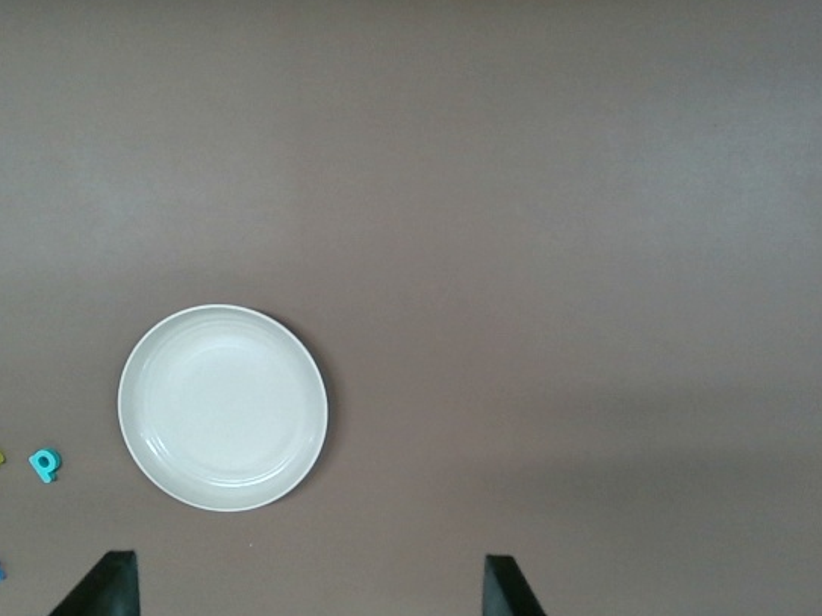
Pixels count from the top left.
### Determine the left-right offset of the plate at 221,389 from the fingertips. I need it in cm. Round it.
11 cm left

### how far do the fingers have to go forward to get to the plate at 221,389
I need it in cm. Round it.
40 cm

